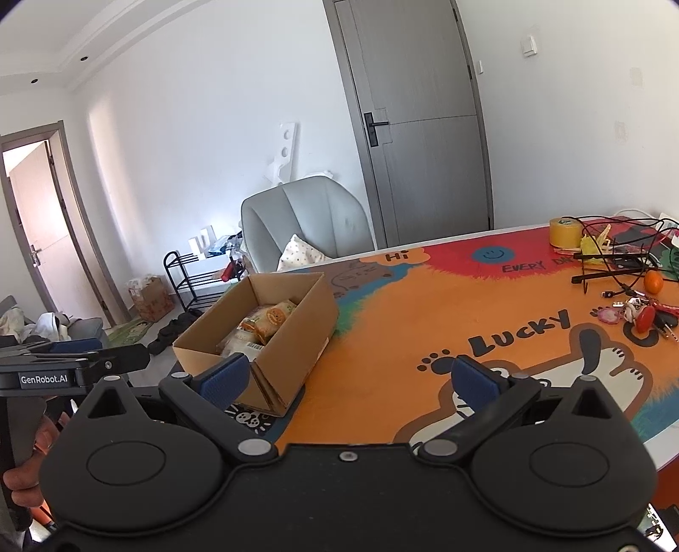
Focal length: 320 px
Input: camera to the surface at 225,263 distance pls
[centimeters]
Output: approximately 224.8 cm
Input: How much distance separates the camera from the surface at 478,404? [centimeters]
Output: approximately 10.3 cm
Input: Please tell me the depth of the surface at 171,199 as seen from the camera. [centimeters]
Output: approximately 215.4 cm
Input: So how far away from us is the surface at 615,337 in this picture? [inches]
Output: approximately 12.9 in
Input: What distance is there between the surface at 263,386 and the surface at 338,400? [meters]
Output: approximately 0.100 m
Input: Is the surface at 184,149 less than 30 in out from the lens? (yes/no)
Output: no
